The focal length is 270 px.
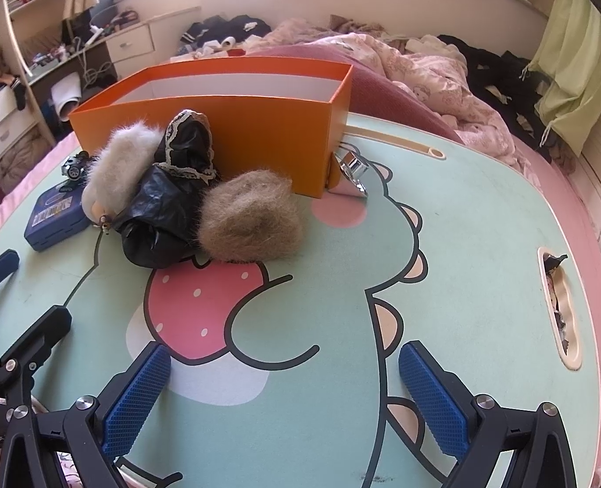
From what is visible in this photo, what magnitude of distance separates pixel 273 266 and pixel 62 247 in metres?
0.168

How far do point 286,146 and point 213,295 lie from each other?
0.098 metres

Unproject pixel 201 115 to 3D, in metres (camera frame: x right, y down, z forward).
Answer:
(-0.055, -0.076, 0.136)

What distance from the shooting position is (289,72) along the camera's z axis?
22.8cm

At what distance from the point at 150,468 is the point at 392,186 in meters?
0.231

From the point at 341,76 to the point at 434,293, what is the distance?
20.5 centimetres

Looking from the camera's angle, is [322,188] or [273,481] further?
[322,188]

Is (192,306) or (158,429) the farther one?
(192,306)

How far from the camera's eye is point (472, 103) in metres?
0.511

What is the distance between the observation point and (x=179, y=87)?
26.1cm

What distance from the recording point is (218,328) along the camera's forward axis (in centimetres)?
12.0

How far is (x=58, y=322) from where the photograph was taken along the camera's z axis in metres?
0.099

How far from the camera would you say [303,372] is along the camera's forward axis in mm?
109

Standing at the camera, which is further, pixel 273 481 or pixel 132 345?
pixel 132 345

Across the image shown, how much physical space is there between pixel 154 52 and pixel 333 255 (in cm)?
150.7

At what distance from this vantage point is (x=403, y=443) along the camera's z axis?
0.088 metres

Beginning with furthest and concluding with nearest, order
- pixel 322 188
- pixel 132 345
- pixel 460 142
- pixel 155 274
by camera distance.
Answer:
pixel 460 142, pixel 322 188, pixel 155 274, pixel 132 345

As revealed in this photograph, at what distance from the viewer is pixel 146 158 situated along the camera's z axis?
0.130 metres

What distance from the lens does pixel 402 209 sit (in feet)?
0.593

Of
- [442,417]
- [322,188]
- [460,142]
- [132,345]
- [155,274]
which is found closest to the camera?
[442,417]

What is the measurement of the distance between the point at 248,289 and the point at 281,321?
0.080ft

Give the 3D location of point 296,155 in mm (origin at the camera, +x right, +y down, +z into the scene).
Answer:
(-2, -55, 163)

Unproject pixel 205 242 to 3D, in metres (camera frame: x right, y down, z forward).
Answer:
(-0.045, -0.001, 0.124)
